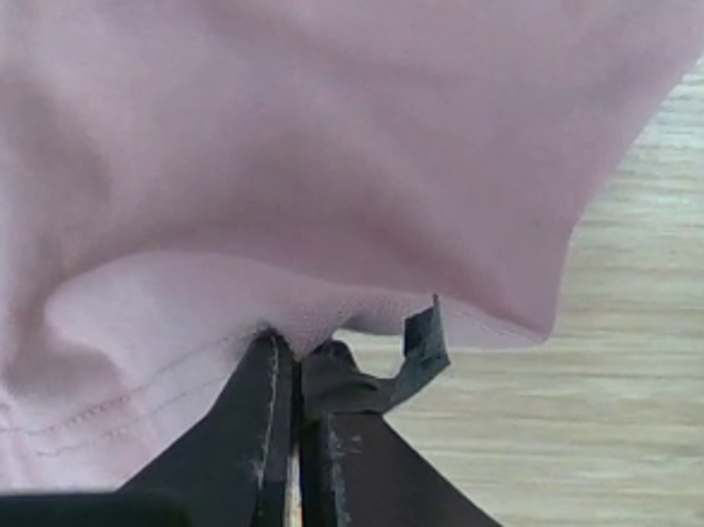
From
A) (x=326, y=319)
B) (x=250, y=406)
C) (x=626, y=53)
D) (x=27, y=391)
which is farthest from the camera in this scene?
(x=27, y=391)

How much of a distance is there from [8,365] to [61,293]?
23 mm

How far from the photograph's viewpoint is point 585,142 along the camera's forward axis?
0.679 feet

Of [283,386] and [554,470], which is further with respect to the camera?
[554,470]

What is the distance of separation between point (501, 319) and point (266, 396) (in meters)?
0.107

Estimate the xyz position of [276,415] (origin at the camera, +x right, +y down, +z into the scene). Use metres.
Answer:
(-0.009, 0.019, 0.115)

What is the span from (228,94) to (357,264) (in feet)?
0.154

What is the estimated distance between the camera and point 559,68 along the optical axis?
0.200 metres

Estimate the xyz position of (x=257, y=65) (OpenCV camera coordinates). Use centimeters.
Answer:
(-2.1, -4.3, 20.2)

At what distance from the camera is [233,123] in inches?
8.09

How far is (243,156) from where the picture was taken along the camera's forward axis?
0.680 ft

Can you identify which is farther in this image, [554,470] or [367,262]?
[554,470]

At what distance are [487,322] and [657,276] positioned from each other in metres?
0.041

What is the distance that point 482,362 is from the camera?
227mm

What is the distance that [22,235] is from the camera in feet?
0.699

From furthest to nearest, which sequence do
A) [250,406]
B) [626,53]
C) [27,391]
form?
1. [27,391]
2. [626,53]
3. [250,406]

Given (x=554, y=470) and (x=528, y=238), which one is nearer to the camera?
(x=528, y=238)

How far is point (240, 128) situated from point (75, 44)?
0.041 metres

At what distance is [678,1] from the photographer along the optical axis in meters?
0.196

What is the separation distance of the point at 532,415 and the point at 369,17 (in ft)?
0.337

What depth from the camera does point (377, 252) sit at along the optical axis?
21.0cm

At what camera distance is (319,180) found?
0.207 meters

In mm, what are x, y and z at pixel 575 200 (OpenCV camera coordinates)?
(50, -14, 212)
